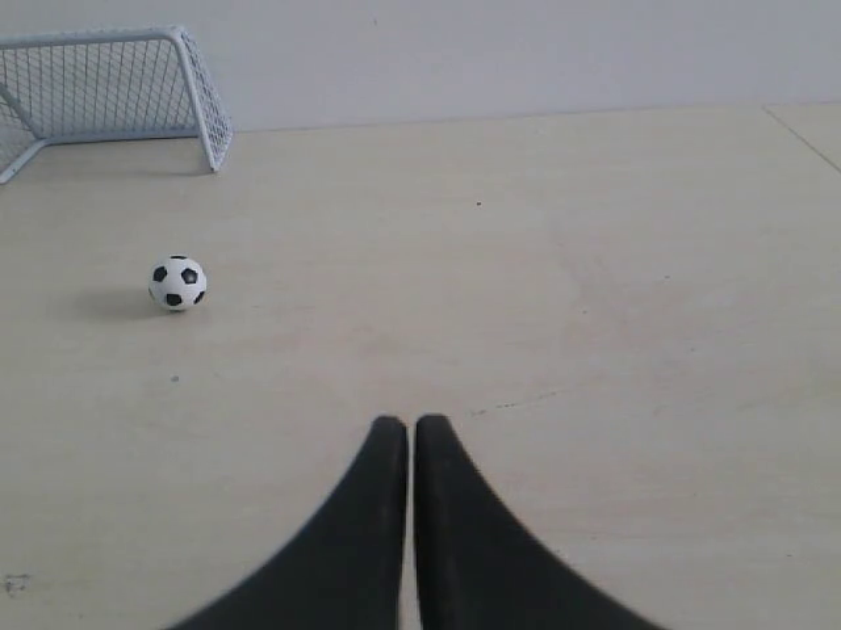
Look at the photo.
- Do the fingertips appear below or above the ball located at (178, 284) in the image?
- below
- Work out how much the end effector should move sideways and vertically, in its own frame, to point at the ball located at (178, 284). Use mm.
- left: 148 mm / down: 69 mm
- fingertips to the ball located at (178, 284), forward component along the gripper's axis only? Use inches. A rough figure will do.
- 11 in
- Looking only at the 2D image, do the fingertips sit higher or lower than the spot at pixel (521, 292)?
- lower
